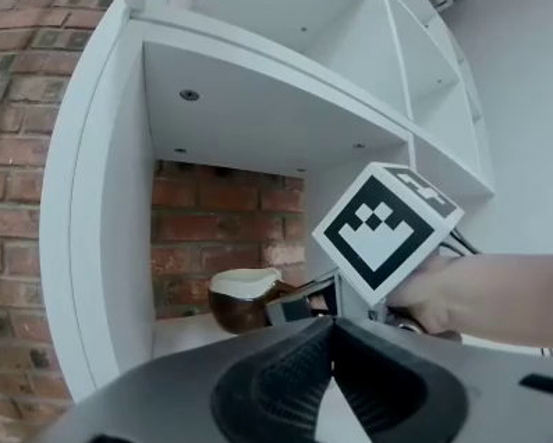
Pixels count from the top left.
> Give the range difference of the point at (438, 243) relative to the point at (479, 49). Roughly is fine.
About -43 centimetres.
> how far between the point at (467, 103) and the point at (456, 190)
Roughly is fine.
About 27 centimetres.
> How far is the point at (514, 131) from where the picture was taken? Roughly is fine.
About 43 centimetres.
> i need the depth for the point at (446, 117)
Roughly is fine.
About 45 centimetres.
